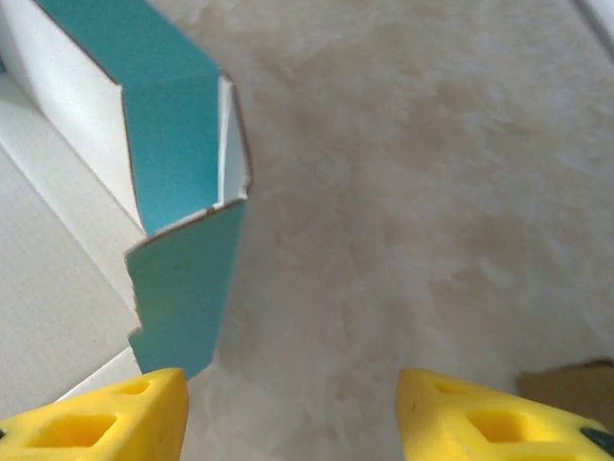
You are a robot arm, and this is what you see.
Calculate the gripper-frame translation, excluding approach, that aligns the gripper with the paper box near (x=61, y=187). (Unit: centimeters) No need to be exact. 12 cm to the left and 0 cm up should do it.
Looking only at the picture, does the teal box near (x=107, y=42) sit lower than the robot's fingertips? No.
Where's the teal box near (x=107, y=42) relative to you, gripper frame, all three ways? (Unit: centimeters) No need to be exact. 4 cm to the left, 7 cm up and 3 cm forward.
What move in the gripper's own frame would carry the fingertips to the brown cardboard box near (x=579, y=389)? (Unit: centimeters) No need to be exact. 13 cm to the right, 7 cm down and 6 cm forward.
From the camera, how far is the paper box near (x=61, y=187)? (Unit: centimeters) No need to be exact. About 21 cm from the camera.
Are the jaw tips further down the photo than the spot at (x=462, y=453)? No.
